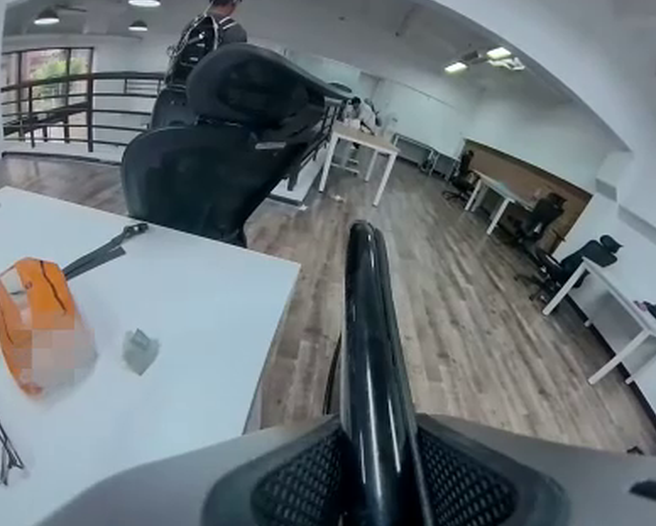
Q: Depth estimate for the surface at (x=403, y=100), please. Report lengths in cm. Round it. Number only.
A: 541
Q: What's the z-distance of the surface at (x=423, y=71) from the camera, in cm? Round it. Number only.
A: 496
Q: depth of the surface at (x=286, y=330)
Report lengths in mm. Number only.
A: 1315
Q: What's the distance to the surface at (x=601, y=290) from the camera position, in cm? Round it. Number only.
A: 202
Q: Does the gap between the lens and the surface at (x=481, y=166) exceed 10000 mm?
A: no
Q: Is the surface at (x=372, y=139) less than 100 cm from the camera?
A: no
